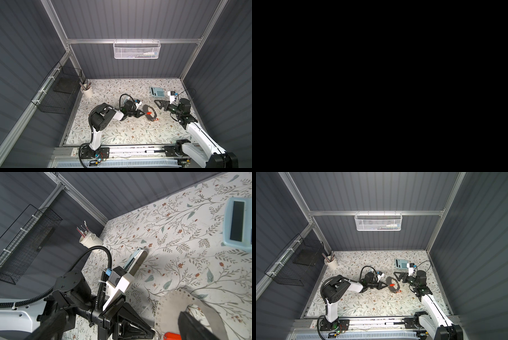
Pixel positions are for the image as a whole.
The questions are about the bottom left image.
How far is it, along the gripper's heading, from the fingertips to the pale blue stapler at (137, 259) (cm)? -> About 28.5cm.
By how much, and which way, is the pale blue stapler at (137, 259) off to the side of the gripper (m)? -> About 0.056m right.
